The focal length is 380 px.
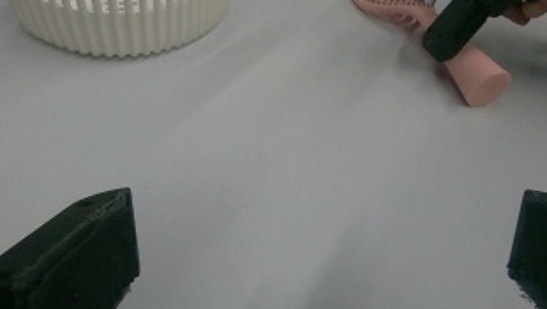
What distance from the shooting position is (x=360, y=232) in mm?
183

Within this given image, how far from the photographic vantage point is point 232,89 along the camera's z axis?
0.797ft

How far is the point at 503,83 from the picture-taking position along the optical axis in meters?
0.260

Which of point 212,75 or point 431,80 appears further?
point 431,80

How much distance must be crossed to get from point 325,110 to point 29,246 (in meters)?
0.198

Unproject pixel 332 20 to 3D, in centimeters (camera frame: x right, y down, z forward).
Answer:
(5.0, -11.2, 32.6)

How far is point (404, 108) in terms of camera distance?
25.7 centimetres

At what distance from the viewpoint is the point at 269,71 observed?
0.858 ft

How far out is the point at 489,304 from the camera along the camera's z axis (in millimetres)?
166

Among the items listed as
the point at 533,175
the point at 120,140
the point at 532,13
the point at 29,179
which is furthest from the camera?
the point at 532,13

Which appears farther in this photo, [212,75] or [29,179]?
[212,75]

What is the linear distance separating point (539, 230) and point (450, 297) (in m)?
0.105

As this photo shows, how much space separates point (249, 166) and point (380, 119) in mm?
96

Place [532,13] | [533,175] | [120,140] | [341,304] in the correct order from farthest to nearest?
[532,13] → [533,175] → [120,140] → [341,304]

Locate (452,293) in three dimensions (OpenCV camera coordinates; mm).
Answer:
(81, 63, 167)

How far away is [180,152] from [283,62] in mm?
109

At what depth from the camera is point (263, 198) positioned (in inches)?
7.41

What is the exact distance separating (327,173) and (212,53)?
0.120m

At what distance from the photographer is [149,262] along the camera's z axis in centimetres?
15.7

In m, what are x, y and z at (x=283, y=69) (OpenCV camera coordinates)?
(0.007, -0.057, 0.265)

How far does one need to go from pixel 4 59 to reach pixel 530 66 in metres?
0.393

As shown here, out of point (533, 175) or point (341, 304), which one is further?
point (533, 175)

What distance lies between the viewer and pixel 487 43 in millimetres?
345
